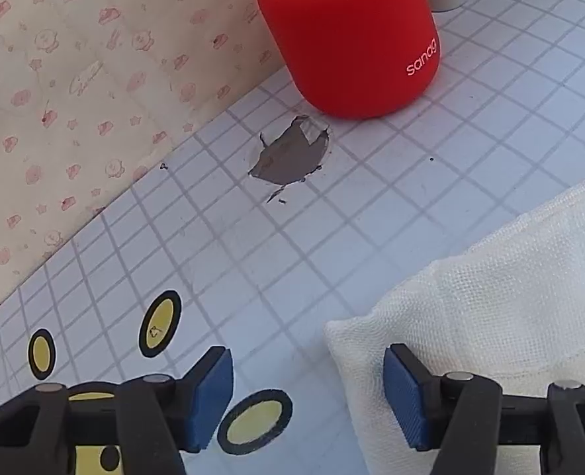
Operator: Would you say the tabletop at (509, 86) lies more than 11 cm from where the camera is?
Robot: Yes
